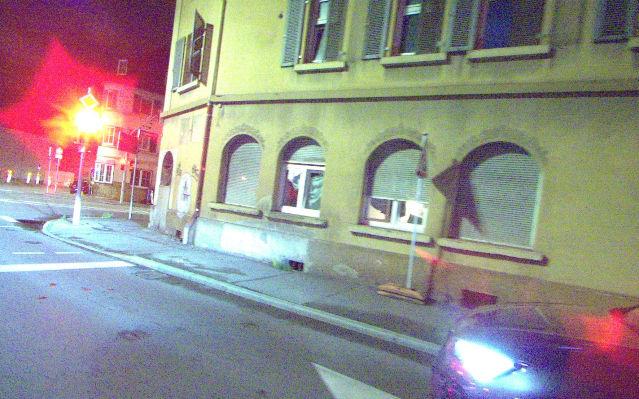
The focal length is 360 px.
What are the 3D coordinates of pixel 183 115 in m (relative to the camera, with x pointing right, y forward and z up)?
(-4.34, 11.37, 2.57)

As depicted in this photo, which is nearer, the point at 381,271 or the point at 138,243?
the point at 381,271

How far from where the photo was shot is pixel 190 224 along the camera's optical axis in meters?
9.83

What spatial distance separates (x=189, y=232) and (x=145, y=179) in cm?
2546

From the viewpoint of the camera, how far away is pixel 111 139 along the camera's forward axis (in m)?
34.5

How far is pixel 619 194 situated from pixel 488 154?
79.8 inches

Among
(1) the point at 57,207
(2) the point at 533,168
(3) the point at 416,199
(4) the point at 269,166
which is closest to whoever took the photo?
(2) the point at 533,168

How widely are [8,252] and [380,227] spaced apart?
7353mm

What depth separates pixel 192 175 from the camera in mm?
10361

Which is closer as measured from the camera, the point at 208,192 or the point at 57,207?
the point at 208,192

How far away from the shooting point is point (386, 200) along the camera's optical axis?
8.15 m

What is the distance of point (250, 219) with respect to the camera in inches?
351

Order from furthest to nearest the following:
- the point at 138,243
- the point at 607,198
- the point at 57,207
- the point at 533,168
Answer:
the point at 57,207 > the point at 138,243 > the point at 533,168 > the point at 607,198

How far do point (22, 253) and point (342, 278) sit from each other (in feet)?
20.9

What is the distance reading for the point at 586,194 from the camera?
5.91 m

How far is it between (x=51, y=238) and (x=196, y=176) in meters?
3.91

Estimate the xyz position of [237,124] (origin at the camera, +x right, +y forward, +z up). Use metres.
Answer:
(-2.13, 9.27, 1.88)

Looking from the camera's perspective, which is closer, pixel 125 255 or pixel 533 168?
pixel 533 168

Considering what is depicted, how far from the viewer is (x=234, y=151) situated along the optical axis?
952 centimetres

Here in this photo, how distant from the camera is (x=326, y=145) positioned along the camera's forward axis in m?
8.04

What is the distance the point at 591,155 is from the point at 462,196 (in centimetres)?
205

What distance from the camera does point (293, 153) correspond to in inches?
342

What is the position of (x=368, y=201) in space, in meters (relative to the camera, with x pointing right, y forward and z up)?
(1.07, 7.85, -0.05)
